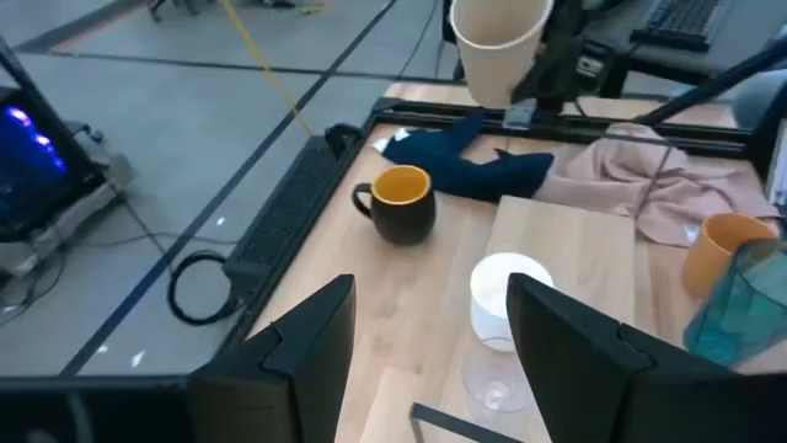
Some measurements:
Q: From the camera's view, which of right or left makes the statement 'the dark mug lies to the ___ of the cup' untrue?
A: right
Q: From the camera's view, does putting your hand on the right side of the cup and pushing move the cup toward the dark mug?
A: yes
